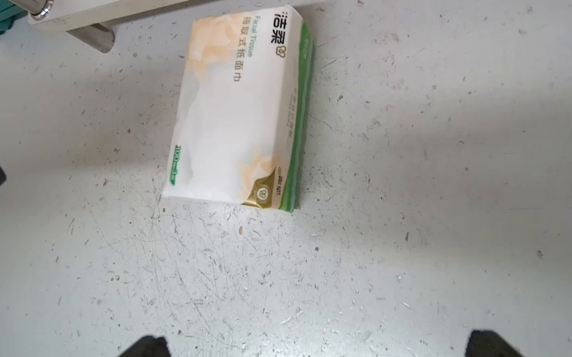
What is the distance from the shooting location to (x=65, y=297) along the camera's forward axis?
0.34m

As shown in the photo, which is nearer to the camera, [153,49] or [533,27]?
[533,27]

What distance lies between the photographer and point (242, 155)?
8.42 inches

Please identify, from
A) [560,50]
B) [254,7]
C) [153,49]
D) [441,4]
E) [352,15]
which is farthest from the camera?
[153,49]

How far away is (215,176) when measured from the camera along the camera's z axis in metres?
0.22

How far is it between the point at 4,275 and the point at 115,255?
0.17 metres

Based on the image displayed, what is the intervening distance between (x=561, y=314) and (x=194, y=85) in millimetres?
281

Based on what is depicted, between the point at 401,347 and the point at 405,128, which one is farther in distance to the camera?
the point at 405,128

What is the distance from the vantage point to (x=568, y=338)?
0.17 metres

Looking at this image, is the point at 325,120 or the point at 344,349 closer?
the point at 344,349

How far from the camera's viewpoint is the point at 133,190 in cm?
32.4

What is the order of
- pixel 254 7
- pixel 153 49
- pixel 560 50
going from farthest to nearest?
1. pixel 153 49
2. pixel 254 7
3. pixel 560 50

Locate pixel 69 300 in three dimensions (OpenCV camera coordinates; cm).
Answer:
(-21.7, 11.5, 33.4)

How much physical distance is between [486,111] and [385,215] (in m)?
0.10

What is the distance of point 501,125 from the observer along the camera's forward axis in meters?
0.20

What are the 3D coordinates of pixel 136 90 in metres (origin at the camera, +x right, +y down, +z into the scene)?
(-0.159, -0.089, 0.348)

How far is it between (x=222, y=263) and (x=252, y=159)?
10.4 cm

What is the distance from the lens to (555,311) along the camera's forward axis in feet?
0.57

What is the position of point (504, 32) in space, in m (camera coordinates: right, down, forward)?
(0.157, -0.097, 0.210)

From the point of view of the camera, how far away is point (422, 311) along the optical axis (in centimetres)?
20.3

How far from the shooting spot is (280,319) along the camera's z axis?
9.51 inches

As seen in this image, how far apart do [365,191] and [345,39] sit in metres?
0.12

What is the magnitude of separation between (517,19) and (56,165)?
0.47m
